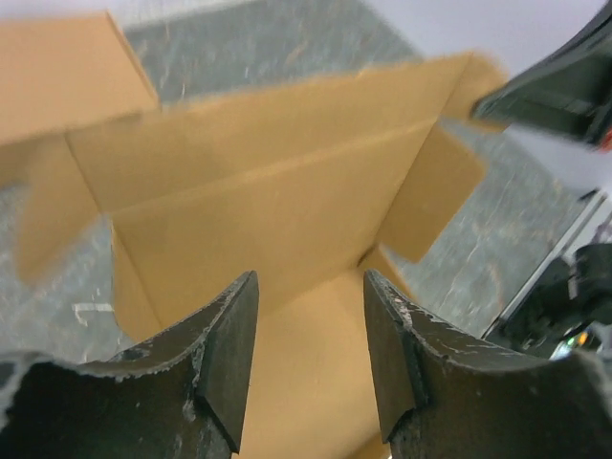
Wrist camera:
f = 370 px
> Distance of pixel column 503, row 171 from camera < 0.34 m?
A. No
B. Yes
A
> Pixel column 338, row 44 and pixel column 342, row 95: which one is nearer to the camera?
A. pixel column 338, row 44
B. pixel column 342, row 95
B
> closest to cam between pixel column 110, row 306 and pixel column 535, row 404?
A. pixel column 110, row 306
B. pixel column 535, row 404
B
